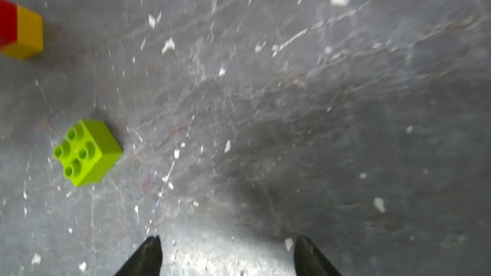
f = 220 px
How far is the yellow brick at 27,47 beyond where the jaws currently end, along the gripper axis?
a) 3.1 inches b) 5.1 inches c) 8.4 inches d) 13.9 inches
b
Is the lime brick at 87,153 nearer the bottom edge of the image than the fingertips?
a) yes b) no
b
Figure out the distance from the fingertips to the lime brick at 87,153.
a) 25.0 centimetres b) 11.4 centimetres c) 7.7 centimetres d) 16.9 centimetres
b
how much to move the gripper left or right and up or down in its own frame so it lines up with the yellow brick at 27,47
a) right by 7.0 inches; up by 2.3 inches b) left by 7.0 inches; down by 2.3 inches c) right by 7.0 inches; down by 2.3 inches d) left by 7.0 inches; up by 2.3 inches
d
